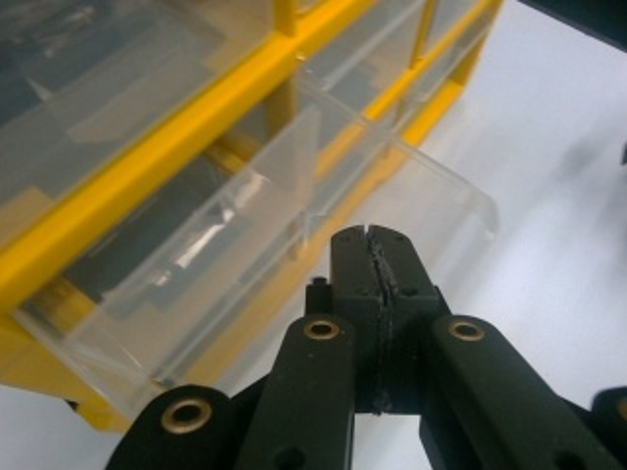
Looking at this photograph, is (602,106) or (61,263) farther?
(602,106)

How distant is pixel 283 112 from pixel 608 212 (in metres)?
0.35

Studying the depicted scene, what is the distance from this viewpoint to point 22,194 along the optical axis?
0.341 feet

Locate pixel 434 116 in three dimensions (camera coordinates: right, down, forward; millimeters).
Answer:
(112, -110, 390)

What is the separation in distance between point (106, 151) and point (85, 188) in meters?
0.01

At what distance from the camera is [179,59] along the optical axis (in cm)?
12.0

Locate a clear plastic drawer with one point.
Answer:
(238,243)

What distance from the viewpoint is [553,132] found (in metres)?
0.42

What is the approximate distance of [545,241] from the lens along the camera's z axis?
1.180 feet

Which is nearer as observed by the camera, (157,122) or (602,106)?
(157,122)

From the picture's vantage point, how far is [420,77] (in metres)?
0.28

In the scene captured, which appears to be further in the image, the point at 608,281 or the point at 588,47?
the point at 588,47

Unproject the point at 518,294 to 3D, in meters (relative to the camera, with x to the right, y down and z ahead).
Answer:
(0.166, 0.048, 0.337)

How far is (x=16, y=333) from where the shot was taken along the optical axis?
0.11 metres

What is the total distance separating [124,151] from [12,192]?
0.03m

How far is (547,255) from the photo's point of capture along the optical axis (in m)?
0.35

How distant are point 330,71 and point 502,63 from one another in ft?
1.22

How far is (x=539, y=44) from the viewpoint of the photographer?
0.47 m
